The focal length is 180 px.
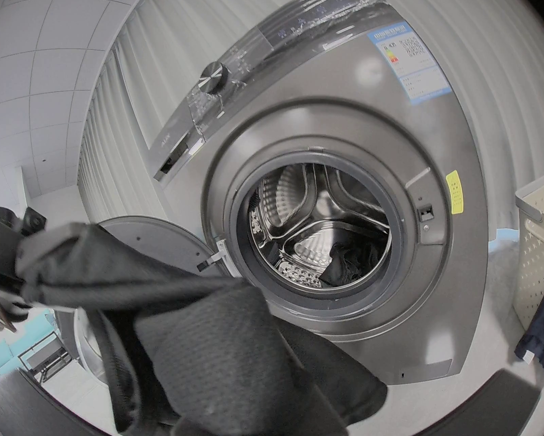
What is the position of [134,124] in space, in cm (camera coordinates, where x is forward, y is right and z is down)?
(109.3, -109.4, -78.7)

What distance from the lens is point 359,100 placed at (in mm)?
190

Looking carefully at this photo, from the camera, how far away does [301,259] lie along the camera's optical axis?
63.8 cm

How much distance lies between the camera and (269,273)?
0.420 meters

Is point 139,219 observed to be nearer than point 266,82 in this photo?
No

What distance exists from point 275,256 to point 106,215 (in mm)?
2583

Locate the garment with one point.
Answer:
(221, 359)

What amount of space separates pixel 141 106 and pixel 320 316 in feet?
5.449

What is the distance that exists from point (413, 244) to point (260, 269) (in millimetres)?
312

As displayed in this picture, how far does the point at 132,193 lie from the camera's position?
1356mm

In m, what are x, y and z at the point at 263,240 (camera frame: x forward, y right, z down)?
(0.664, -0.034, 0.086)

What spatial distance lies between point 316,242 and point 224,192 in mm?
388

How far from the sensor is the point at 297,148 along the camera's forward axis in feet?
0.829

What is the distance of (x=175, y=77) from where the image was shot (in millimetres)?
833

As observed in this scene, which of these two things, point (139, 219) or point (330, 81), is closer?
point (330, 81)

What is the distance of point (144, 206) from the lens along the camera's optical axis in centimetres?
131.9

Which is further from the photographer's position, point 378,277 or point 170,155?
point 170,155

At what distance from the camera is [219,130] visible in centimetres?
28.4
